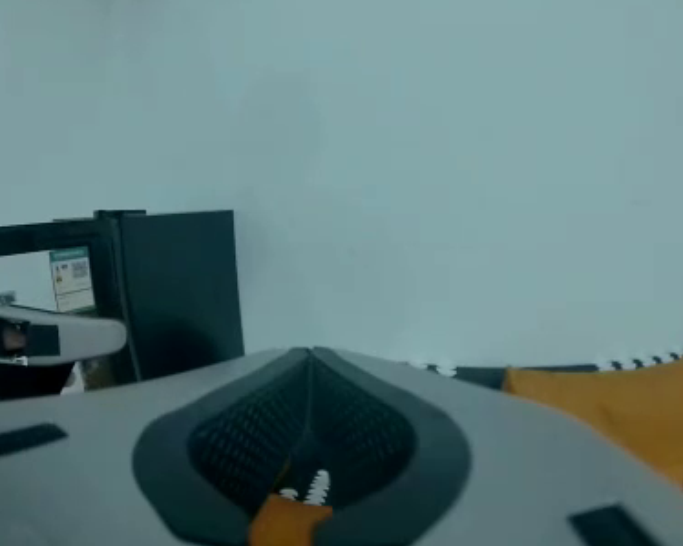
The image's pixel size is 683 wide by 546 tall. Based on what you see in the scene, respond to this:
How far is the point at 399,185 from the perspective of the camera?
586 millimetres

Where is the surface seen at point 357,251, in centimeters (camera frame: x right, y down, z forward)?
(3.7, -5.1, 65.2)

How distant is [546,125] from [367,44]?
17.36 inches

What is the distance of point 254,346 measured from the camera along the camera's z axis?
81.5cm

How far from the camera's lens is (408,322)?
2.164ft

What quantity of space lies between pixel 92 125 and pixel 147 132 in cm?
32.6

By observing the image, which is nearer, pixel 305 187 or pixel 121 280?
pixel 121 280

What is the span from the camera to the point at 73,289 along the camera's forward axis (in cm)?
33.8

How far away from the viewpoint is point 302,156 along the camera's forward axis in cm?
62.6

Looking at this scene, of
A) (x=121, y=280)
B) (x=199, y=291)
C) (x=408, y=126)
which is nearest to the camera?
(x=121, y=280)

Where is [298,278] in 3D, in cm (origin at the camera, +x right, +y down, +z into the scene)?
(-11.0, 1.6, 71.3)

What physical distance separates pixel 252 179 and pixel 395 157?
37.6 centimetres

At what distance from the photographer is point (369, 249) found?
0.641 meters

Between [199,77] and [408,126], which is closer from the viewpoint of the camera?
[408,126]

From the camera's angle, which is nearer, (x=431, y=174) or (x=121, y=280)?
(x=121, y=280)

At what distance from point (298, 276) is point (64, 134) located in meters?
1.060

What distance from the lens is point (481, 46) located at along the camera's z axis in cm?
45.0

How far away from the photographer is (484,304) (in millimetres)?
600

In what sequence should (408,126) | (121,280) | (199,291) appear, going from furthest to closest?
1. (199,291)
2. (408,126)
3. (121,280)

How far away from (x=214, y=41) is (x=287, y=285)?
785 mm

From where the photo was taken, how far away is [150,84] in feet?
2.287

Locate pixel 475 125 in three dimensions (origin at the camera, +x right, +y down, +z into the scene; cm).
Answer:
(29.4, -29.8, 50.6)

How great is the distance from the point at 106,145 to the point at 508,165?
141.2cm
